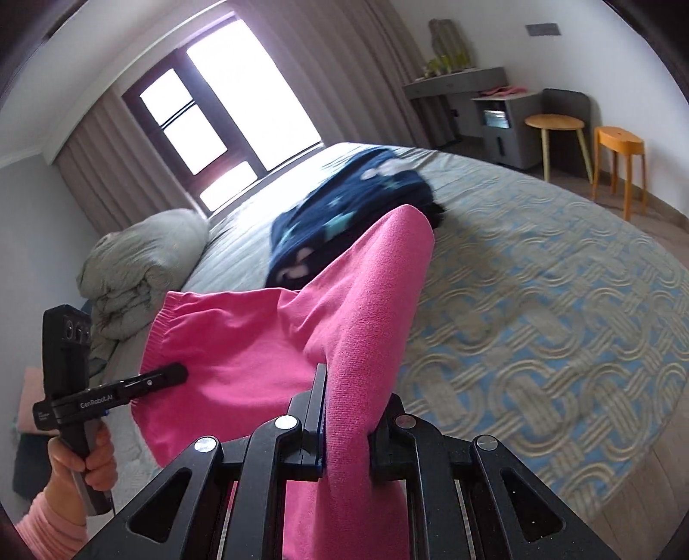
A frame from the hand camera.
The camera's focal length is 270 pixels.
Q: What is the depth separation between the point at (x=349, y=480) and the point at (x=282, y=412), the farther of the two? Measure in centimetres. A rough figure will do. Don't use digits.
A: nine centimetres
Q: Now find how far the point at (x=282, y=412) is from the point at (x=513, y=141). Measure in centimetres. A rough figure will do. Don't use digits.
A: one hundred eighty-seven centimetres
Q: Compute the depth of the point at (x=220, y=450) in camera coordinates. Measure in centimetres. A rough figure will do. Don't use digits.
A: seven centimetres
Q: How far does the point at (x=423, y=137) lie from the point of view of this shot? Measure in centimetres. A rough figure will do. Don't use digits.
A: two hundred thirteen centimetres
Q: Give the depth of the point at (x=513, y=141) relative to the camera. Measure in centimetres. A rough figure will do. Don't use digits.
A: one hundred twenty centimetres
